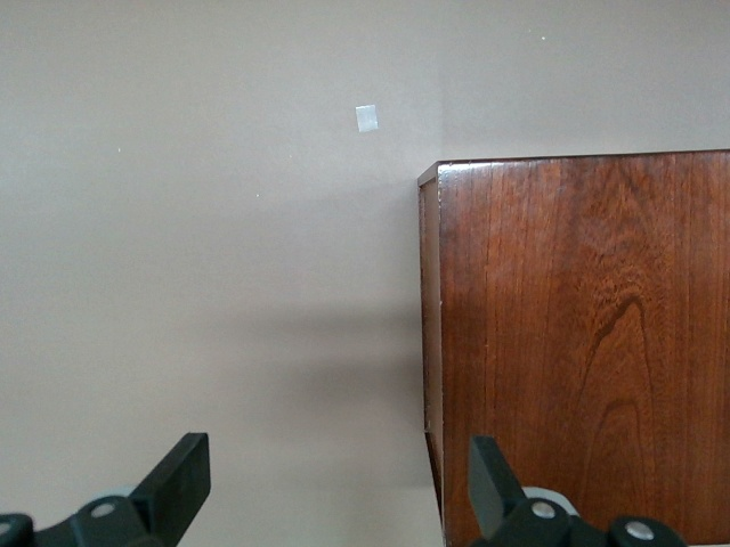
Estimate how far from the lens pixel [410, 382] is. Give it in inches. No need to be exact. From the viewpoint of this photo, pixel [410, 382] is 23in away.
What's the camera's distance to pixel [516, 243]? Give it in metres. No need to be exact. The camera sees pixel [516, 243] at a depth of 0.35m.
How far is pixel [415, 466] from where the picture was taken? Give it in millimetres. Relative to the camera, pixel [415, 466] sits at a depth of 608mm.
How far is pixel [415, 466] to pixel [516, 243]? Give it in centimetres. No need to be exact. Pixel [415, 466] and pixel [516, 243] are 39cm apart.
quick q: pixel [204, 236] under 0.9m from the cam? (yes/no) Yes.
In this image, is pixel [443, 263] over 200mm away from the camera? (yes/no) Yes.
